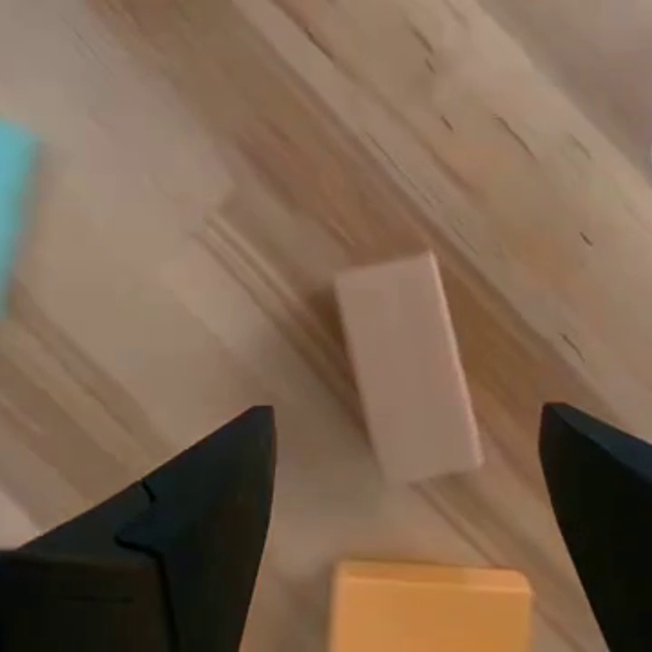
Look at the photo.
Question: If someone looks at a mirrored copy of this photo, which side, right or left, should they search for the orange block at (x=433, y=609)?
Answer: left

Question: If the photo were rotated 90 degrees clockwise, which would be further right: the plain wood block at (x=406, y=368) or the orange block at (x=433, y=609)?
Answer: the plain wood block

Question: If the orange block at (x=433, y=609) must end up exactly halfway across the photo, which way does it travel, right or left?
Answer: left

